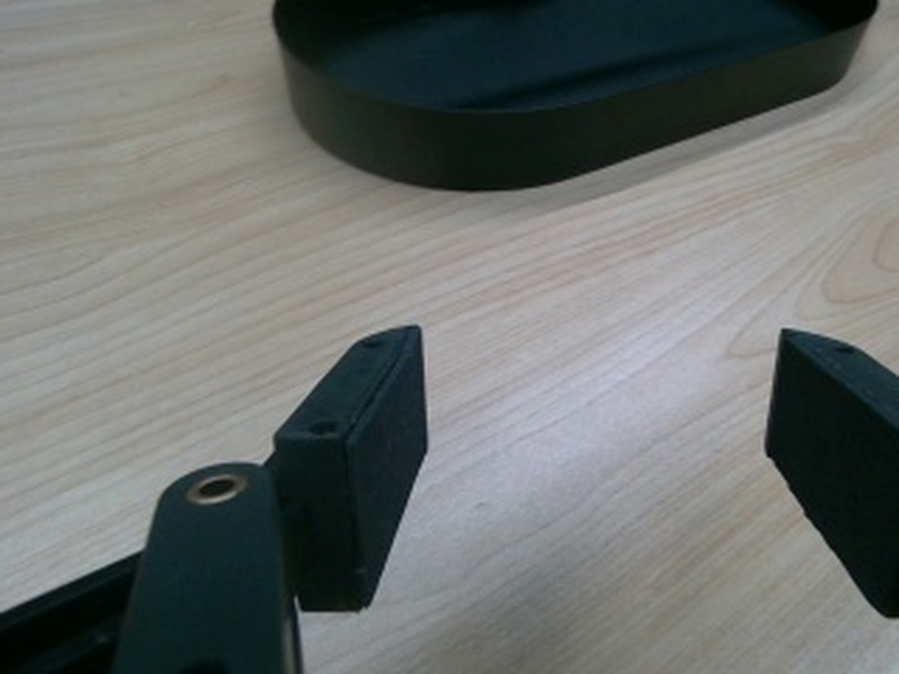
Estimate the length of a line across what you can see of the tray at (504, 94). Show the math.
Physical size ≈ 22.4 cm
Edge pixels: (290, 95), (804, 95)
Size in pixels = 804 − 290 = 514 px
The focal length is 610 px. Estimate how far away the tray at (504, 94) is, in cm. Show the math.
Depth = focal length × physical size ÷ size in pixels = 610 × 22.4 ÷ 514 = 26.6 cm
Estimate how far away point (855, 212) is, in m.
0.23
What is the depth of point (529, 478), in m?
0.15
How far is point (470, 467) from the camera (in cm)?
14.7
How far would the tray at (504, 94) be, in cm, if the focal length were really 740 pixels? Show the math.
Depth = focal length × physical size ÷ size in pixels = 740 × 22.4 ÷ 514 = 32.2 cm
